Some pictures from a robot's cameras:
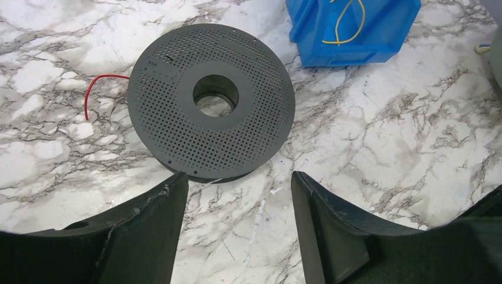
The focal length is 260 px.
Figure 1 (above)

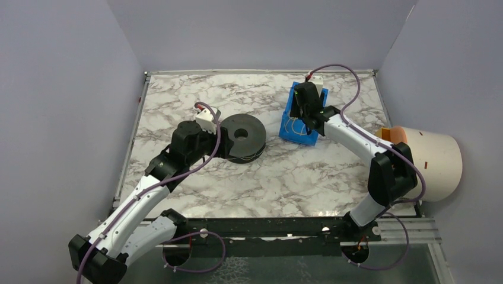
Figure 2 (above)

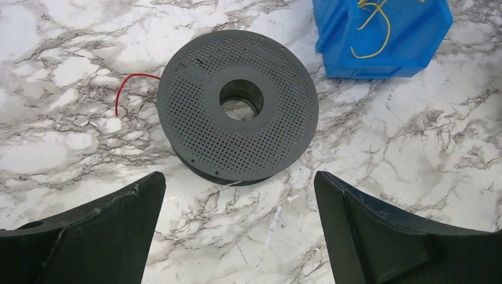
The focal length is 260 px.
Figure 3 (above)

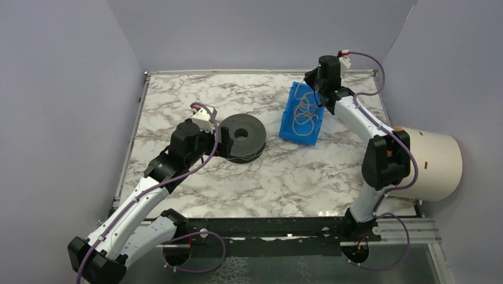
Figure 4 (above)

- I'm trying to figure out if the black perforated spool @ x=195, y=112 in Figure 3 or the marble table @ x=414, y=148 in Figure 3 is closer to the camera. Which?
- The black perforated spool.
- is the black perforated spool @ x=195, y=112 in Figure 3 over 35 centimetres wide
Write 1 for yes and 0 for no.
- 0
